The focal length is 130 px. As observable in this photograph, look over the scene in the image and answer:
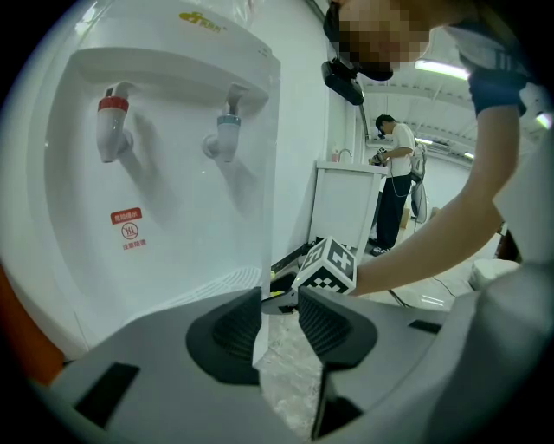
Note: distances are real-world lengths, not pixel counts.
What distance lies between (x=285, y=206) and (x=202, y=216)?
0.633 metres

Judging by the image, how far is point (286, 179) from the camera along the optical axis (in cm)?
71.1

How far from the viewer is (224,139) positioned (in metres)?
0.114

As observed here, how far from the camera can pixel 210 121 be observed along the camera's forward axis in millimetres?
131

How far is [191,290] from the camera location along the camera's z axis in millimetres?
164

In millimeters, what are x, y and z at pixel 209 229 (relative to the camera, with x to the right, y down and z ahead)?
(-96, 9, 173)

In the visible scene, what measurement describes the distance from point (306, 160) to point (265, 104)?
757 millimetres

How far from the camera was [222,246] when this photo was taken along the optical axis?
7.65 inches

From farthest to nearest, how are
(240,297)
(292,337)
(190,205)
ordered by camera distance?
(292,337), (190,205), (240,297)

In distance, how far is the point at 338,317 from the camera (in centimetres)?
6.4

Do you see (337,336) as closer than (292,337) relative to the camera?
Yes

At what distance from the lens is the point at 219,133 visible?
112 mm

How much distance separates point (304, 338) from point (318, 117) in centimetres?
138.4

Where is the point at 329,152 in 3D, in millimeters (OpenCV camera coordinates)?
(466, -634, 1038)

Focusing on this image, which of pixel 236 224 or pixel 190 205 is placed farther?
pixel 236 224

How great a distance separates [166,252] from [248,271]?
13.7cm

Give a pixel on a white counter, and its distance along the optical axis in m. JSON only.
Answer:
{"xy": [345, 209], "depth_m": 0.915}

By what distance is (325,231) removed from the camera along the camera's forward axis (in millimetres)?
1041
